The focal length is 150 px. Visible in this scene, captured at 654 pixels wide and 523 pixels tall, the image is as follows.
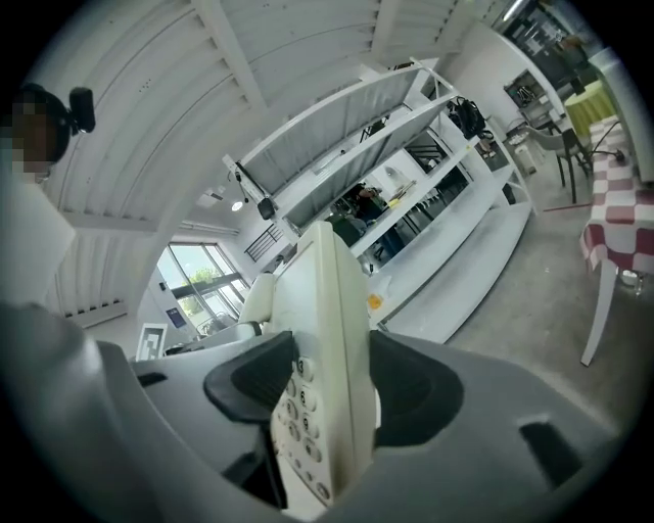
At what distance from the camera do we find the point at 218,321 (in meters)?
3.156

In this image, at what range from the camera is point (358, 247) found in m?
0.798

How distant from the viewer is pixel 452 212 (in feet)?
3.795

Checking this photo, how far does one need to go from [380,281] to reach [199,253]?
6682 mm

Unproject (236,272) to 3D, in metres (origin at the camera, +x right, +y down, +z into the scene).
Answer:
(-4.129, 0.641, 6.300)

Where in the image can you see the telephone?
[332, 307]

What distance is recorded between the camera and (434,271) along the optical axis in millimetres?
807

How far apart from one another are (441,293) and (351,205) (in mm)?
1299

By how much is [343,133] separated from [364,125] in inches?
12.46

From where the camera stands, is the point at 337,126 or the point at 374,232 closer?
the point at 374,232

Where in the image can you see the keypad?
(297,410)

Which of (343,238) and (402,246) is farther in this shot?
(402,246)

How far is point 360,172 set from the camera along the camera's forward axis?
1.259 metres

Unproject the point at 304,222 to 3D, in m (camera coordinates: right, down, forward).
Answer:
(-0.225, -0.326, 1.369)

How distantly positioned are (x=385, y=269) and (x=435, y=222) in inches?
27.31

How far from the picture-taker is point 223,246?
636.0 centimetres

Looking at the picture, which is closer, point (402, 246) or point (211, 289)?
point (402, 246)

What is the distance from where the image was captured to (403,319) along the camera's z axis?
1.264 m

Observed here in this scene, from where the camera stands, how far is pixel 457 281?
108.4 centimetres
